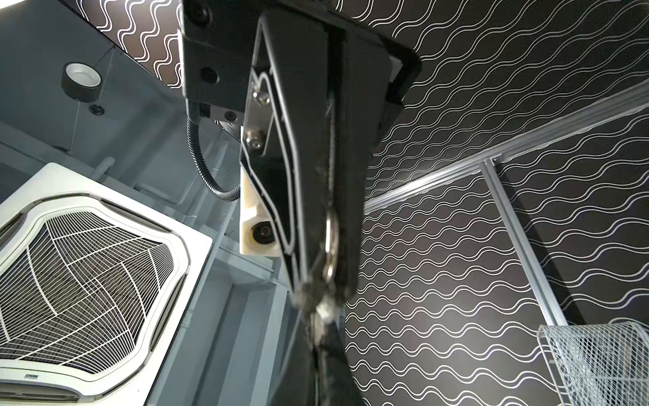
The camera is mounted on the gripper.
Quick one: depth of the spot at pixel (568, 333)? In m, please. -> 0.386 m
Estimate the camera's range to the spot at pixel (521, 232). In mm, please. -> 525 mm
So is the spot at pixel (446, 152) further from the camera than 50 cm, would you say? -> Yes
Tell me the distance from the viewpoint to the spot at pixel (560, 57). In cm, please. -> 48.3 cm
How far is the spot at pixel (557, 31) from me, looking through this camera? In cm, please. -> 44.9 cm
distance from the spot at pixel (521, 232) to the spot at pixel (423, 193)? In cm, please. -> 30.4 cm
